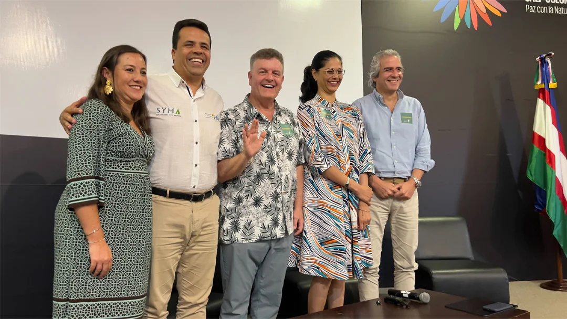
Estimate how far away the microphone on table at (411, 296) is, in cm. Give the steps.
Edges: (388, 289), (430, 299)
Real size: about 22.7 cm
Size in pixels = sqrt((430 - 388)^2 + (299 - 289)^2) = 43 px
Focal length: about 420 px
Distance = focal length * real size / size in pixels = 420 * 22.7 / 43 = 221.7 cm
